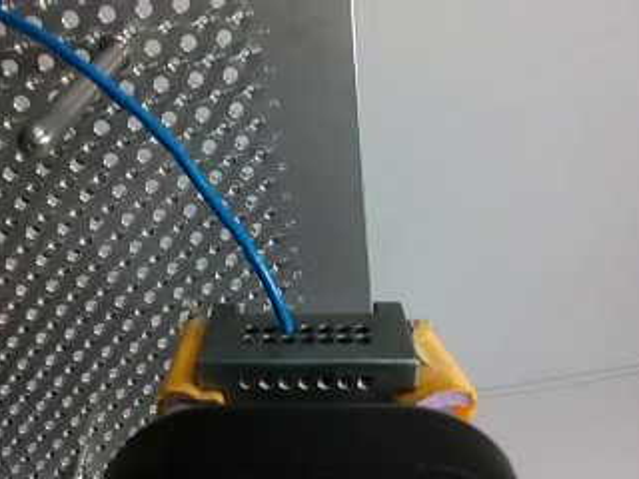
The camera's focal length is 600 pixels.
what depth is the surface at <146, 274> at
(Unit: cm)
about 40.4 centimeters
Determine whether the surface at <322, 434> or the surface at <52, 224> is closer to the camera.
the surface at <322, 434>
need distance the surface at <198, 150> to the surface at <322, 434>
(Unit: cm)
about 30.7 centimeters
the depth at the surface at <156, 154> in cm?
about 36.4 centimeters
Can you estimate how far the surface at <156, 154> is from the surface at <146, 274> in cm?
about 8.7 centimeters
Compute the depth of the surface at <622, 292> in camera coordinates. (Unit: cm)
about 131.0 centimeters
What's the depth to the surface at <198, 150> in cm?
about 36.7 centimeters
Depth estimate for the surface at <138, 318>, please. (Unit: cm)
about 41.7 centimeters
